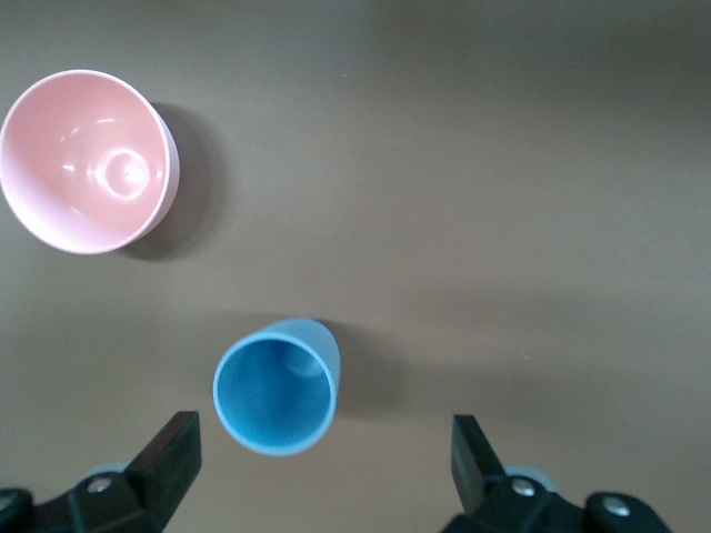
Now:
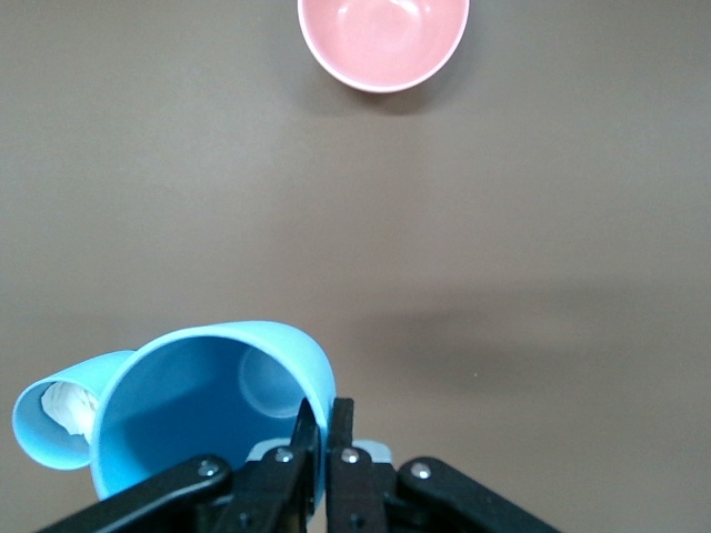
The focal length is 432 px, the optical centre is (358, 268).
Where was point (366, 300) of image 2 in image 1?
[98, 443]
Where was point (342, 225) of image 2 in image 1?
[79, 363]
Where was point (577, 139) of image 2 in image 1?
[325, 309]
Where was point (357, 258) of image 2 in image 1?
[91, 398]
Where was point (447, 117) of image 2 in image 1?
[189, 268]
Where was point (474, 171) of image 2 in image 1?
[215, 328]
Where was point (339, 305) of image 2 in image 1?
[71, 444]
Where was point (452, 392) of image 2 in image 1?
out of view
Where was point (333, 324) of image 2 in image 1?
[64, 462]
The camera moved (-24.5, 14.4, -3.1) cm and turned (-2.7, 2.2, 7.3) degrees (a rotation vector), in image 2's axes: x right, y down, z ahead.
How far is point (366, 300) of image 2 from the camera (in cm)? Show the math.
Match in image 1: (98, 443)
Lens distortion: small
Without the rotation = (98, 443) rotated by (2.7, -2.2, -7.3) degrees = (104, 456)
Parallax in x = 104 - 366 = -262 px
Pixels from centre = 104 - 358 = -254 px
Depth = (focal length · move right - pixels from centre · move ahead) / parallax = (432 · (-24.5) - (-254) · (-3.1)) / (-262) = (-10584 - 787.4) / (-262) = -11371.4 / (-262) = 43.4 cm
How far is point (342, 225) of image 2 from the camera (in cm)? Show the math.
Match in image 1: (79, 363)
Lens distortion: small
Without the rotation = (79, 363) rotated by (2.7, -2.2, -7.3) degrees = (72, 380)
Parallax in x = 72 - 342 = -270 px
Pixels from centre = 72 - 358 = -286 px
Depth = (focal length · move right - pixels from centre · move ahead) / parallax = (432 · (-24.5) - (-286) · (-3.1)) / (-270) = (-10584 - 886.6) / (-270) = -11470.6 / (-270) = 42.5 cm
